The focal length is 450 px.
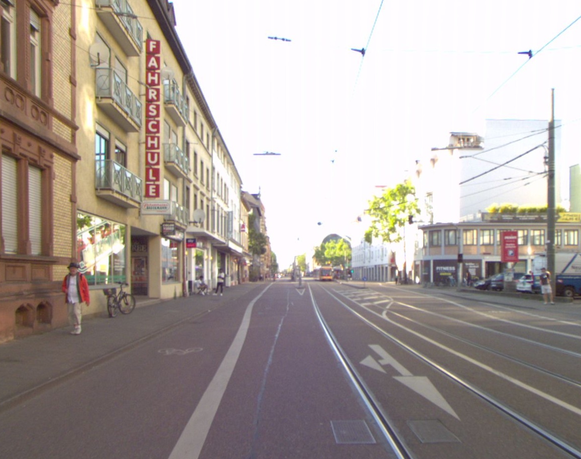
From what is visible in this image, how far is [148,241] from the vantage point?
21684 millimetres

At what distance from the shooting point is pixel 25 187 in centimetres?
1036

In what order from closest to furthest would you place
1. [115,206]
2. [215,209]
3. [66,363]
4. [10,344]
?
[66,363] → [10,344] → [115,206] → [215,209]

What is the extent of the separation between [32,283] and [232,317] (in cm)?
794

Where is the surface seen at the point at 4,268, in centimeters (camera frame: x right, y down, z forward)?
(-585, 82, 927)

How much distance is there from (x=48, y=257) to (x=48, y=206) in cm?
124

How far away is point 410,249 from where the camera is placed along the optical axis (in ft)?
237

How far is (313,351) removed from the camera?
30.8ft

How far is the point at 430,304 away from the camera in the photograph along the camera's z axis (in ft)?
74.9

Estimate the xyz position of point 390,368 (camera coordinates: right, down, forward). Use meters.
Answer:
(1.71, 2.40, 7.54)

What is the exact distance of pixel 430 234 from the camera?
48118mm

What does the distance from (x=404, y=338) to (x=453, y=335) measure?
60.0 inches

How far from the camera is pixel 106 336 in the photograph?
11.1 metres

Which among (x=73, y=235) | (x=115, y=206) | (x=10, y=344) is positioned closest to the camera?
(x=10, y=344)

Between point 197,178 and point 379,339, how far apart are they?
73.9 ft

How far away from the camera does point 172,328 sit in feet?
43.8

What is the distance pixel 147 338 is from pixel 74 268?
3002mm

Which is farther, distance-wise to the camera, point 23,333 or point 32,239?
point 32,239

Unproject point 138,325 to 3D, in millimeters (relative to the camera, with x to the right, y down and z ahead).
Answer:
(-4569, 2933, 13391)

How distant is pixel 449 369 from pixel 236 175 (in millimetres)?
48613

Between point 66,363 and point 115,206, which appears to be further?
point 115,206

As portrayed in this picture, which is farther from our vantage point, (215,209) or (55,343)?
(215,209)

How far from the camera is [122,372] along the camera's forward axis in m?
7.76
